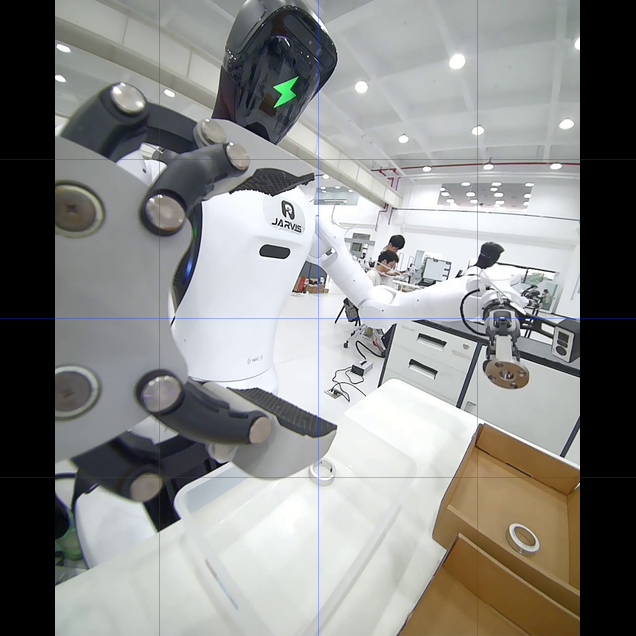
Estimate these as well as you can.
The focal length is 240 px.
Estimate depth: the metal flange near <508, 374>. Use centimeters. About 33.9 cm
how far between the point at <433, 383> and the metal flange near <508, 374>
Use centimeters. About 77.3 cm
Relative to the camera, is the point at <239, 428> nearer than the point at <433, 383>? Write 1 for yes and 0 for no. 1
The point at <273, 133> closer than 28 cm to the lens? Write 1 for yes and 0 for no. 0
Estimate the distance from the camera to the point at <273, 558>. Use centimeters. About 28.4 cm
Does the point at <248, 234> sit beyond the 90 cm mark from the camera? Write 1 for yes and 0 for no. 0
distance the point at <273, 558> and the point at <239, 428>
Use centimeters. About 37.0 cm
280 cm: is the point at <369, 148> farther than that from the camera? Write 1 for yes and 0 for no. 1
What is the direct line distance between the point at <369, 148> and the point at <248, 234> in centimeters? About 557.1 cm
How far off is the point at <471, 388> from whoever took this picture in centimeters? About 93.3 cm
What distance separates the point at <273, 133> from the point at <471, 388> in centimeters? About 106.8 cm
